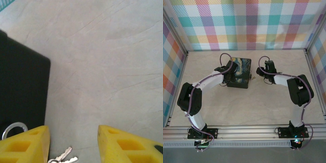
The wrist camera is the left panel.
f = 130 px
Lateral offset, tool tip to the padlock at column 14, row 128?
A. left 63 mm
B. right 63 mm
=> A. left 63 mm
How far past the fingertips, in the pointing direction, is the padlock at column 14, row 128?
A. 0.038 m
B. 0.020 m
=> A. 0.038 m
